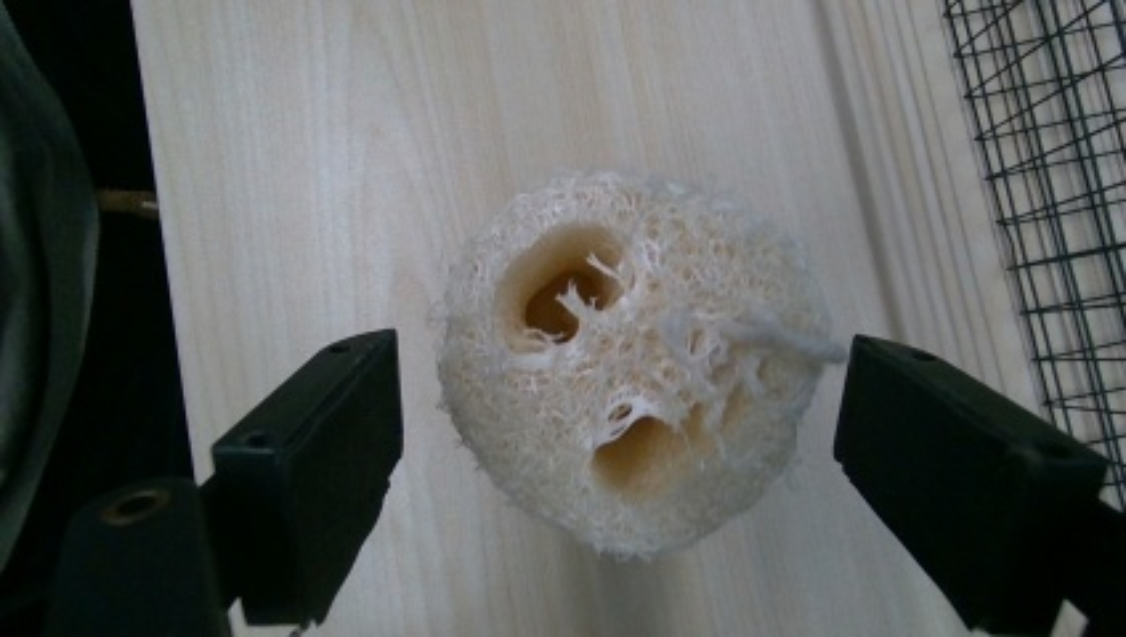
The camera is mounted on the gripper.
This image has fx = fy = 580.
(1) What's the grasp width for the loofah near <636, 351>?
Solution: ~6.0 cm.
